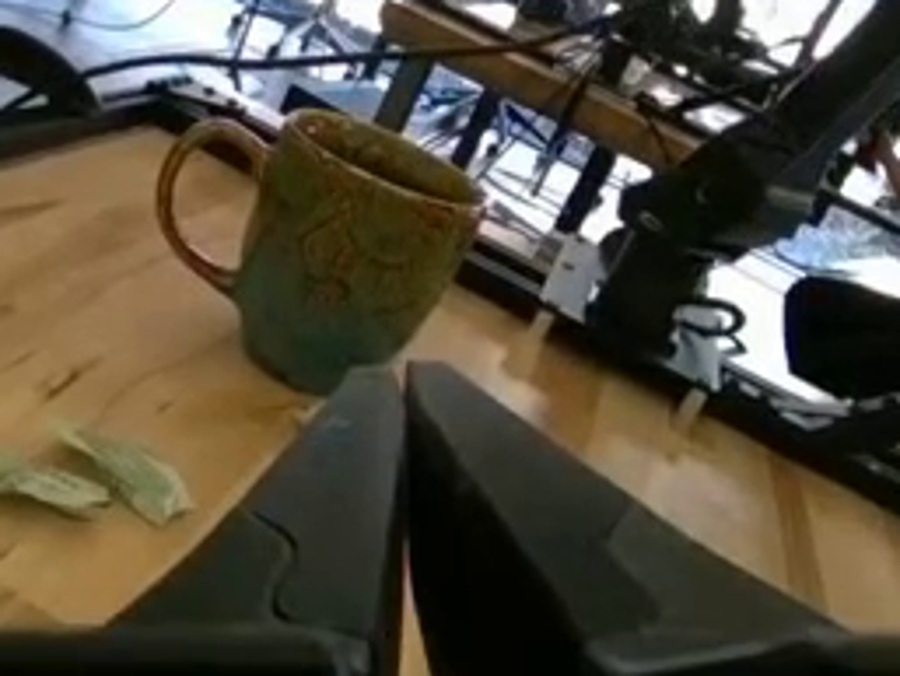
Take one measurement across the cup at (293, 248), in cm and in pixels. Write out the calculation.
True size ~ 12.2 cm
Edge pixels: (244, 340), (360, 124)
Apparent size = sqrt((360 - 244)**2 + (340 - 124)**2) = 245 px
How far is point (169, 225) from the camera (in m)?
0.543
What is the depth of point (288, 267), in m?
0.511
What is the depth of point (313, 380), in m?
0.537
